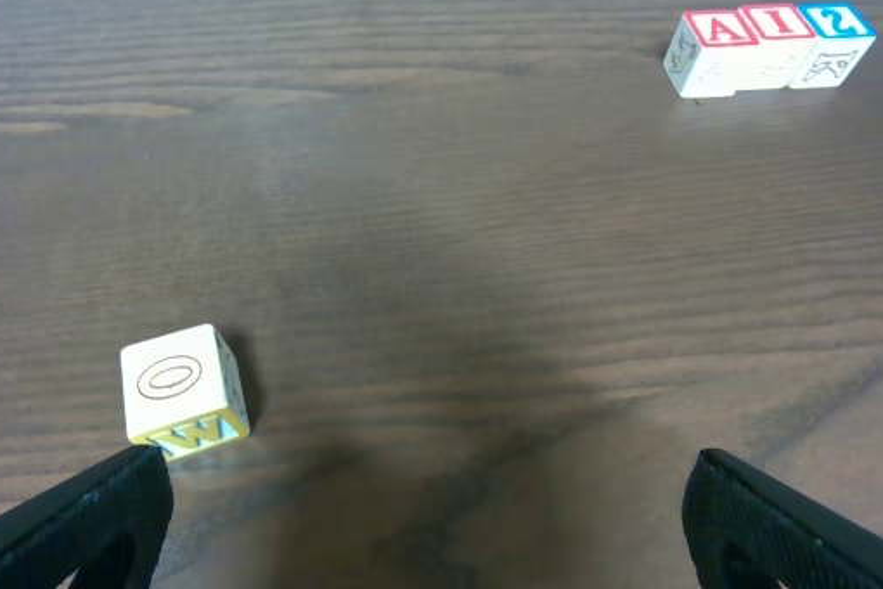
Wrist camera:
Jaw opening for the pale wooden cube near (714, 49), in inches? Digits only.
Answer:
1.5
What's the distance from my viewpoint to the pale wooden cube near (714, 49), in inches? Digits only.
Answer:
10.5
Guess how far the block near (182, 383) is from the lens. I need it in inches. Digits only.
Answer:
6.7
